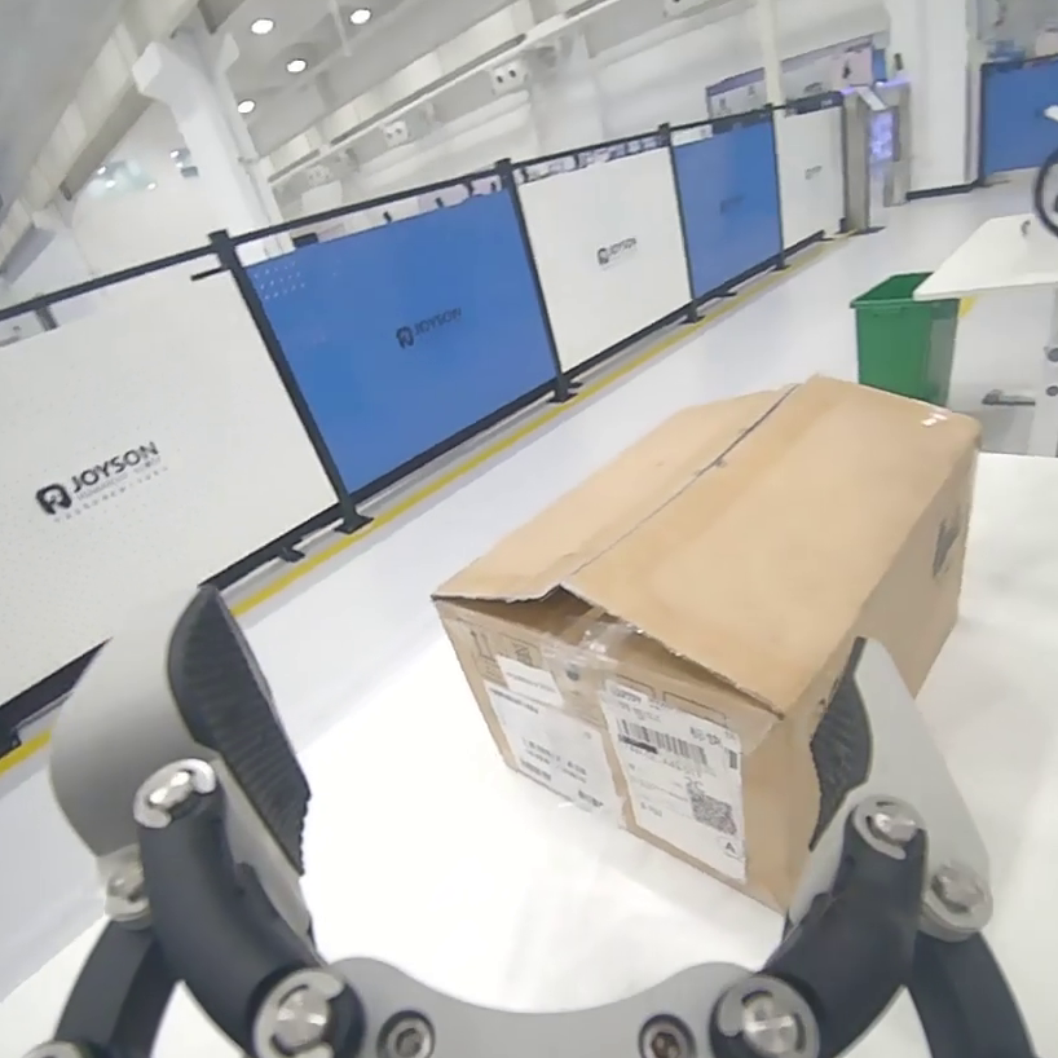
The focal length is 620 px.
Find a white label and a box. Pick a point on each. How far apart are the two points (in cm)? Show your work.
White label: pixel (680, 763), depth ~ 31.0 cm
Box: pixel (652, 649), depth ~ 30.2 cm
Gap across the image ~ 6.0 cm
Depth gap = 31.0 - 30.2 = 0.8 cm
Distance = sqrt(gap across the image**2 + depth gap**2) = sqrt(6.0**2 + 0.8**2) = 6.1 cm
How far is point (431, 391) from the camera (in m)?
2.849
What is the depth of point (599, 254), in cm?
332.3
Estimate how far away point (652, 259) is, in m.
3.601
